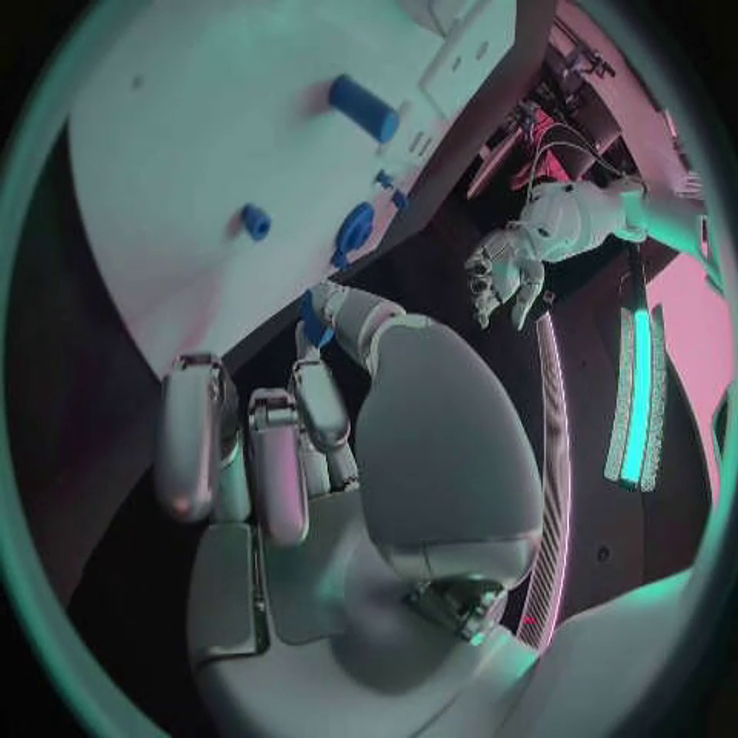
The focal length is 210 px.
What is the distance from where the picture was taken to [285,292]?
227 millimetres

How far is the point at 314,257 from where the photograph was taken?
227mm

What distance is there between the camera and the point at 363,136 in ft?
0.407

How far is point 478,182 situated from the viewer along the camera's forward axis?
1.176m

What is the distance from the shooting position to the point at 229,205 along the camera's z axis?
0.083 m

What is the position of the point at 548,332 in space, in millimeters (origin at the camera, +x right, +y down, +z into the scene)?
(2494, -383, 2119)

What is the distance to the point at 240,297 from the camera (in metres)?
0.157

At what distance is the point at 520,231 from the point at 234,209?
1.314 ft

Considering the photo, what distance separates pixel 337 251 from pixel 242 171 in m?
0.194

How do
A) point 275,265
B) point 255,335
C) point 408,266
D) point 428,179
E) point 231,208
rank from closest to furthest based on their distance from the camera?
point 231,208 → point 275,265 → point 255,335 → point 428,179 → point 408,266

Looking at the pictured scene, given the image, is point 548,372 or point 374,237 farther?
point 548,372

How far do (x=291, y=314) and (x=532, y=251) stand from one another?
0.403 m

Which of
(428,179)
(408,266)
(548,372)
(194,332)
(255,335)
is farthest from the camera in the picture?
(548,372)

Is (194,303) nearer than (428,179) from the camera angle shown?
Yes

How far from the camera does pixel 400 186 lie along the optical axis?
263 mm

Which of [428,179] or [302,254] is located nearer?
[302,254]

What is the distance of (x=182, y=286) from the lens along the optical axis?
0.291ft

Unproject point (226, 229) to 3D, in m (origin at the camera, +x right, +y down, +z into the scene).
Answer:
(-0.077, -0.063, 0.093)

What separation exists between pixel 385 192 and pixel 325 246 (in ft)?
0.346

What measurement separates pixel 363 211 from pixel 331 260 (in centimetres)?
7.2

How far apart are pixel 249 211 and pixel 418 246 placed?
4.701 ft

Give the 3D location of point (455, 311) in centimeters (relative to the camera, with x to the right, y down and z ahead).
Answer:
(59.4, -29.1, 122.9)

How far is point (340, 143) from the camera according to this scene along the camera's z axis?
11.4 centimetres
